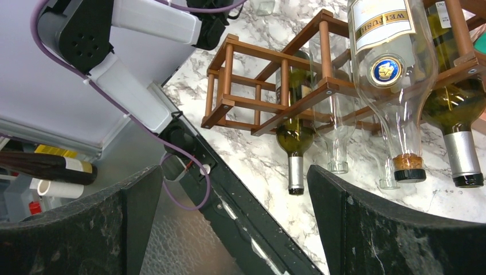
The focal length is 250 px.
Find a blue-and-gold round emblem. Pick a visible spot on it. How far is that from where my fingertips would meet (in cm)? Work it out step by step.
Where the fingertips would meet: pixel (235, 170), depth: about 14.9 cm
Blue-and-gold round emblem: pixel (387, 66), depth: about 26.8 cm
Forward = object depth - fingertip depth = 26.8 - 14.9 = 11.9 cm
Right of the fingertips: about 16.0 cm
Down from the fingertips: about -9.8 cm
Total distance = sqrt(forward^2 + right^2 + down^2) = sqrt(11.9^2 + 16.0^2 + (-9.8)^2) = 22.2 cm
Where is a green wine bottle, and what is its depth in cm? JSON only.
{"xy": [296, 132], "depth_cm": 46.6}
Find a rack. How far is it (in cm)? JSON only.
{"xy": [324, 25], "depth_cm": 35.8}
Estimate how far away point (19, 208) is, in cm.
181.9
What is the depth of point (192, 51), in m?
0.82
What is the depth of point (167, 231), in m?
0.62
